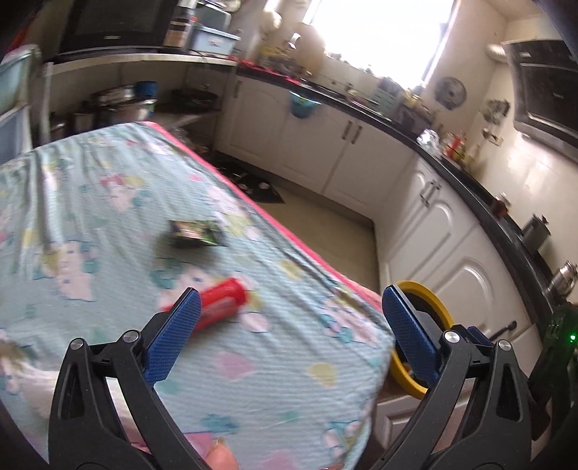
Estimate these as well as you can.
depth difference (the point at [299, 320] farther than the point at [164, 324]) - 181 mm
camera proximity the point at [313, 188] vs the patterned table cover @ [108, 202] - the patterned table cover @ [108, 202]
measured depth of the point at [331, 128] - 1254 mm
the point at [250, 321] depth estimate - 231 mm
